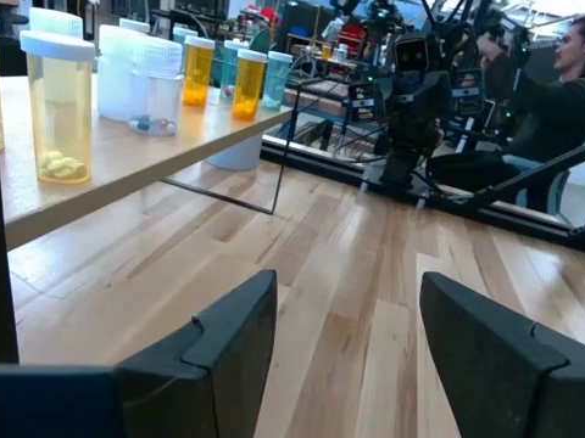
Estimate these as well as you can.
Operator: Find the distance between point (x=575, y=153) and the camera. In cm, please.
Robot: about 61.1 centimeters
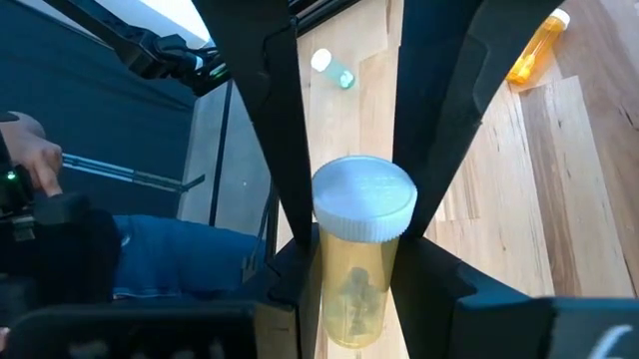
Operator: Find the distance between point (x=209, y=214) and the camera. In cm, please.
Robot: about 203.6 centimeters
